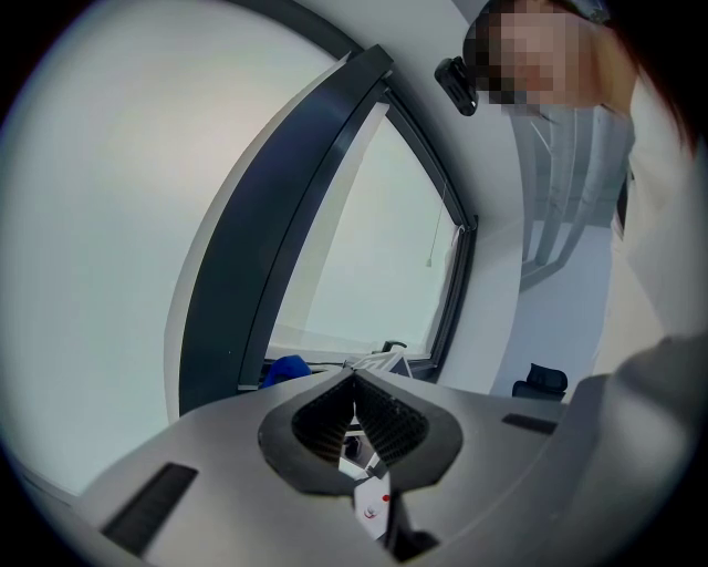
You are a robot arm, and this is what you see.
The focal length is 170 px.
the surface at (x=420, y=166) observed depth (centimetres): 55
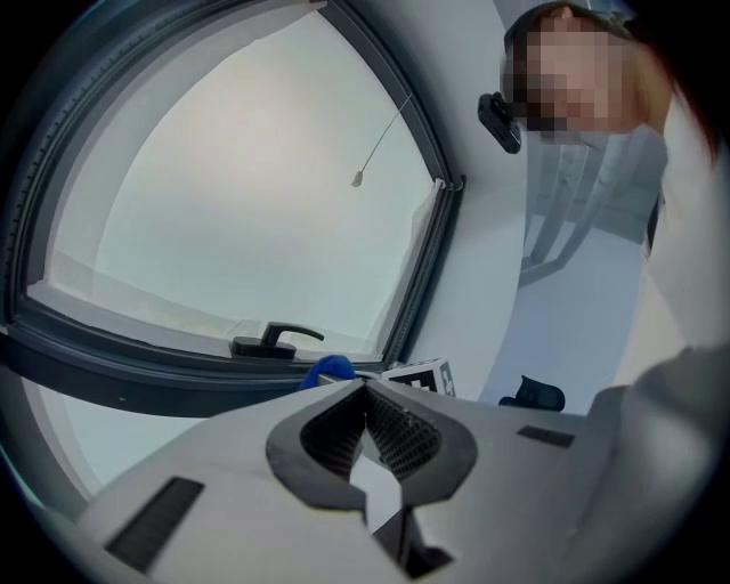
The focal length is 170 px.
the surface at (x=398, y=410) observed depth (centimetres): 7
